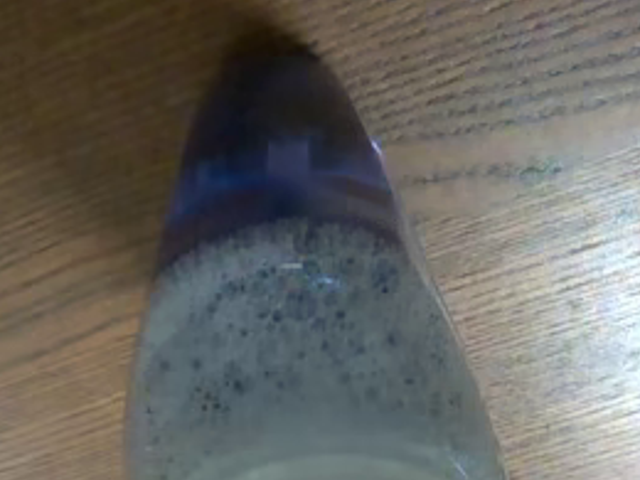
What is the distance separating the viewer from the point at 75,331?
197 mm

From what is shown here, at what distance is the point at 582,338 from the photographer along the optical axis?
0.207 metres

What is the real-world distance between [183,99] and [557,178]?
0.087 m

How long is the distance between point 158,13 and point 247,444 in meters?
0.110

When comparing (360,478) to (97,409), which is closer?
(360,478)

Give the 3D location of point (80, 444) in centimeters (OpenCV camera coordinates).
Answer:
(-6.6, 5.6, 21.2)

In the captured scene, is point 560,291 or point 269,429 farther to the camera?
point 560,291

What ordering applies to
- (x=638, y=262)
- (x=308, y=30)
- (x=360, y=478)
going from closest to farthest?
(x=360, y=478), (x=308, y=30), (x=638, y=262)

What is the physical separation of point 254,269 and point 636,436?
160 millimetres

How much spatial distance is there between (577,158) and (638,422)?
8.0cm

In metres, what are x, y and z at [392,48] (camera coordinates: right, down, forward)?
(0.015, -0.041, 0.173)

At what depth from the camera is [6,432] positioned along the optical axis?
209 millimetres

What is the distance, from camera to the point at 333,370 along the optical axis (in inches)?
3.53

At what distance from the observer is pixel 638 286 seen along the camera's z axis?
202 mm

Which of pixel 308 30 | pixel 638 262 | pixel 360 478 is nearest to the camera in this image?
pixel 360 478

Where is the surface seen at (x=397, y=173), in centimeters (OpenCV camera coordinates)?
(1.7, -1.5, 18.5)

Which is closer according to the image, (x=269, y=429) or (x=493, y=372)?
(x=269, y=429)

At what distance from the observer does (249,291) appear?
100mm

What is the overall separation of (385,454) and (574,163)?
122mm

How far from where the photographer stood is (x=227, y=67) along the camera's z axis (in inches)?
6.78

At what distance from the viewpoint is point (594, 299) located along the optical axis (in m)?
0.203

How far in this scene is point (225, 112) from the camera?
158 millimetres

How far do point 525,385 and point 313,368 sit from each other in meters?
0.136
